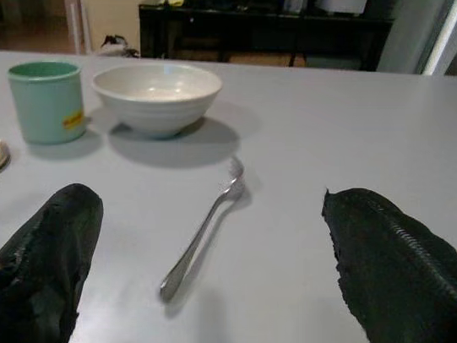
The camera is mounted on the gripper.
Is the cup at x=45, y=87 more than 1.3in in width? (yes/no) yes
Depth estimate for the handle at x=171, y=283, please. I need it in inches. ~8.8in
Range to the silver fork at x=233, y=192 in inches? ~12.6in
What's the depth of the cup at x=45, y=87 in this frame in inches? ~13.7in
